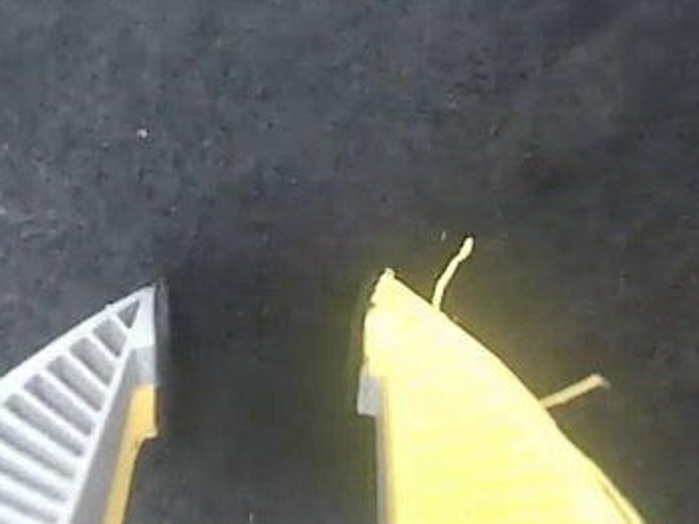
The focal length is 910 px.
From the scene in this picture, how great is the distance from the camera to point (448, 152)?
12.0cm

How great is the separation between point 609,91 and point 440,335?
0.040 meters

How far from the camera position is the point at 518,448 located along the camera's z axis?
9.8 cm

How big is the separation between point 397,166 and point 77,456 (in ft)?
0.179

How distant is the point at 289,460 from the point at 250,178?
4.0 centimetres

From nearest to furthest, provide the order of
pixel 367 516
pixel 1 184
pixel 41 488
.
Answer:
pixel 41 488
pixel 1 184
pixel 367 516

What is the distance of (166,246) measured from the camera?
0.118 metres

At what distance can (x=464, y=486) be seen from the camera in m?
0.093

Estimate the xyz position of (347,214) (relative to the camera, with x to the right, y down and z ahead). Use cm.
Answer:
(0.0, -0.6, 12.0)

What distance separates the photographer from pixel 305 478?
13.1cm

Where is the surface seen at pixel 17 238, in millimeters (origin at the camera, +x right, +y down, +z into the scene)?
(-43, -3, 114)

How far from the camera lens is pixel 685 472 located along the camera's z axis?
0.458ft

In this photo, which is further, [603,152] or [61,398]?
[603,152]

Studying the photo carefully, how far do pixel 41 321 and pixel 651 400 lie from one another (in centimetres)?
8.5

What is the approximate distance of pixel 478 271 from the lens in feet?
0.411

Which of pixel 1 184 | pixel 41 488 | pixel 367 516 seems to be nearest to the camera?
pixel 41 488

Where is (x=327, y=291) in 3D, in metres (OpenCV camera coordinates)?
(-0.003, 0.004, 0.123)

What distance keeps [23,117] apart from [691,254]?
0.295ft

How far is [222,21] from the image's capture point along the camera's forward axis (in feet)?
0.363

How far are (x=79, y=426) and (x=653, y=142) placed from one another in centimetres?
8.1

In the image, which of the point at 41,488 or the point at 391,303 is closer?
the point at 41,488

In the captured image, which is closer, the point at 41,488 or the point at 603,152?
the point at 41,488

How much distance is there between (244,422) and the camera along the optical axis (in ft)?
0.416
